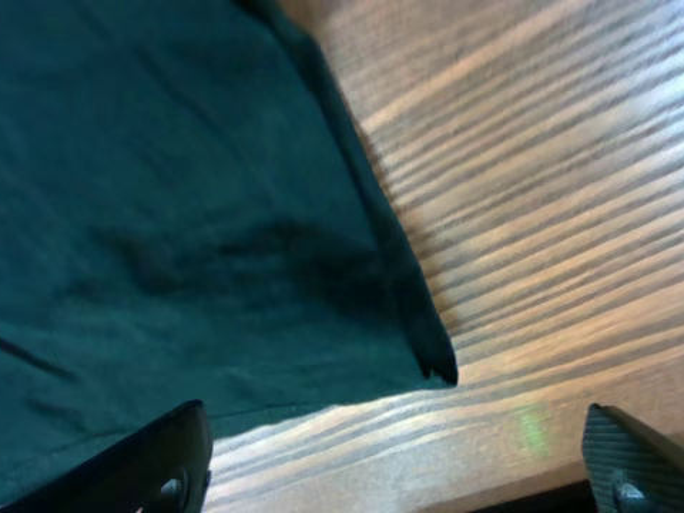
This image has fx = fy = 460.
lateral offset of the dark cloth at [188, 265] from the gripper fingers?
Left 7.3 cm
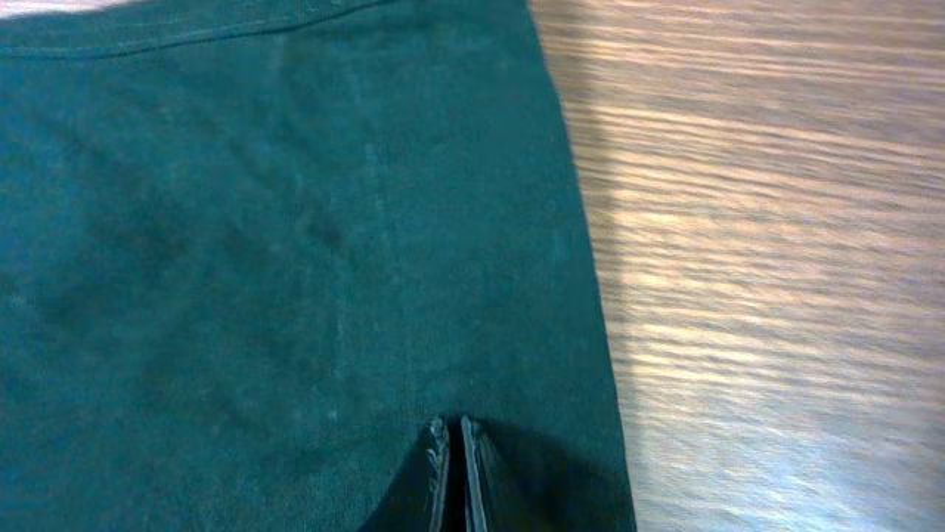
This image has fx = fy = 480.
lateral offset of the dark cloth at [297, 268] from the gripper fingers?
Left 4.2 cm
